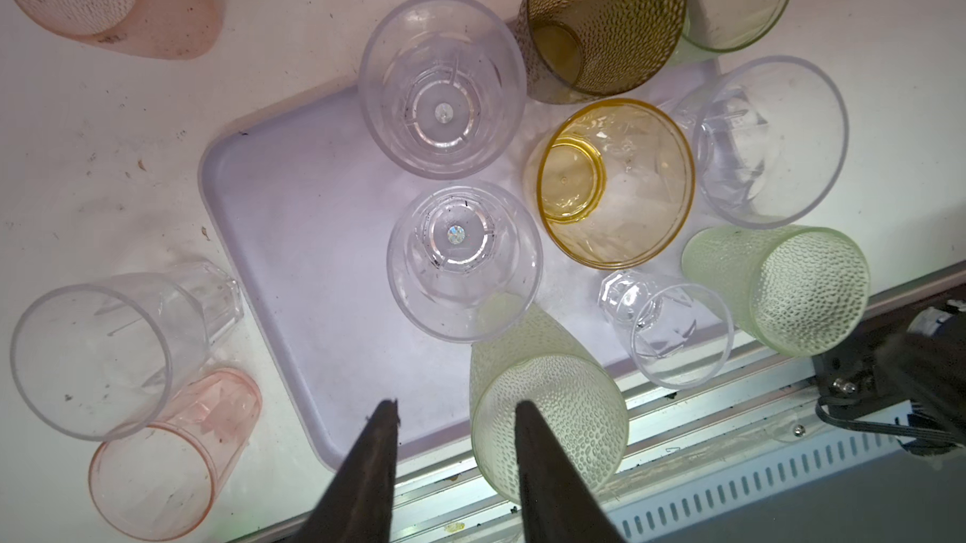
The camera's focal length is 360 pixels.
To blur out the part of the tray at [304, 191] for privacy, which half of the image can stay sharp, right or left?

right

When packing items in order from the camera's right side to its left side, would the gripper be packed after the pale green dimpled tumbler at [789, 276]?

yes

